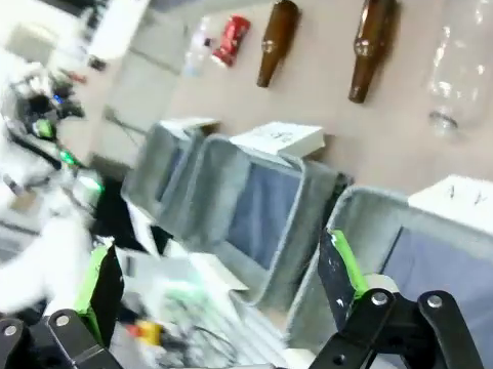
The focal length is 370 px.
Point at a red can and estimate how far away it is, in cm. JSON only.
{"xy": [237, 27], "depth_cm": 84.7}
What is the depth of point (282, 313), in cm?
47.9
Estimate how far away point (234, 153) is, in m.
0.673
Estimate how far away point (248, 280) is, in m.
0.571
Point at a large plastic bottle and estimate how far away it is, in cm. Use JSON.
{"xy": [466, 57], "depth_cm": 36.4}
